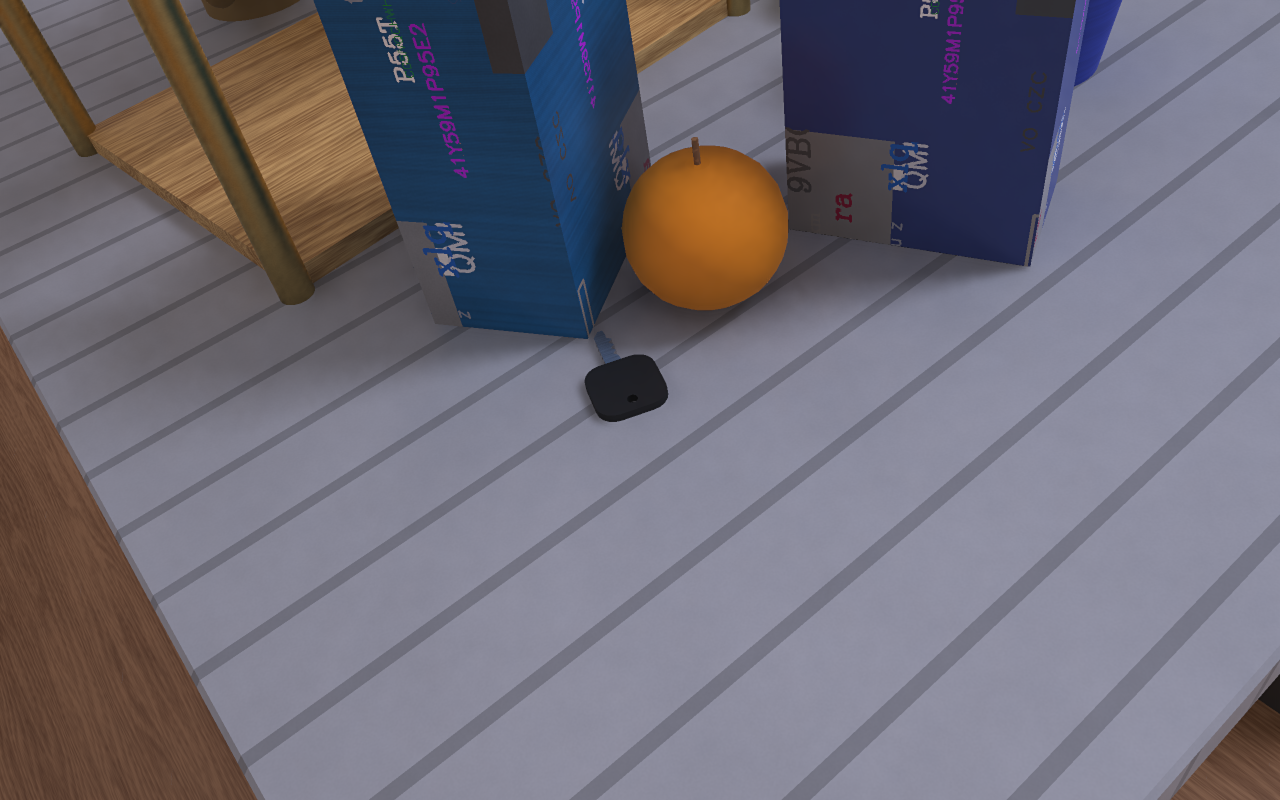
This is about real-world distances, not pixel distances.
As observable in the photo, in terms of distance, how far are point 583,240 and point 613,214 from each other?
0.03m

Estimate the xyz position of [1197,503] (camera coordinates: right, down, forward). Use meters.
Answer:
(0.169, 0.031, 0.309)

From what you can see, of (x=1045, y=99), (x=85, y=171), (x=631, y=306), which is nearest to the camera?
(x=1045, y=99)

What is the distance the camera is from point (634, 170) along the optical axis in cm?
42.9

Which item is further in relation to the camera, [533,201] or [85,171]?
[85,171]

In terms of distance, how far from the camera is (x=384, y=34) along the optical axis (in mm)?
322

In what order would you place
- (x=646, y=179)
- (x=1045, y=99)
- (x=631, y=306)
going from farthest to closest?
(x=631, y=306) → (x=646, y=179) → (x=1045, y=99)

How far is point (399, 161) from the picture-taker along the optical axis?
0.36m

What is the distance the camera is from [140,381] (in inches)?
16.50

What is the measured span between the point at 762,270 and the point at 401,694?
7.52 inches

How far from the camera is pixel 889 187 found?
15.49 inches

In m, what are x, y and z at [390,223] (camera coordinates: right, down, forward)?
(-0.114, -0.081, 0.466)

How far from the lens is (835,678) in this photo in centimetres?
28.6

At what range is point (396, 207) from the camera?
37.6 centimetres

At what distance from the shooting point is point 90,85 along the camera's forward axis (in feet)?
2.05

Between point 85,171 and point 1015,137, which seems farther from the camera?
point 85,171

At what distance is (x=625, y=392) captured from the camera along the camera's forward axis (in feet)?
1.22

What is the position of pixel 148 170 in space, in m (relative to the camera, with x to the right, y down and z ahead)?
(-0.250, -0.116, 0.518)

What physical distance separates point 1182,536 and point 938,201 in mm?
152

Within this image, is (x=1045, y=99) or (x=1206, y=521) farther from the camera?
(x=1045, y=99)

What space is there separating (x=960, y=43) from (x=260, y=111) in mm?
373

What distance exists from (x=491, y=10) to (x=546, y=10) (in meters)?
0.03

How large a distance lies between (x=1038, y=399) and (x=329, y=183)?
33.1 centimetres
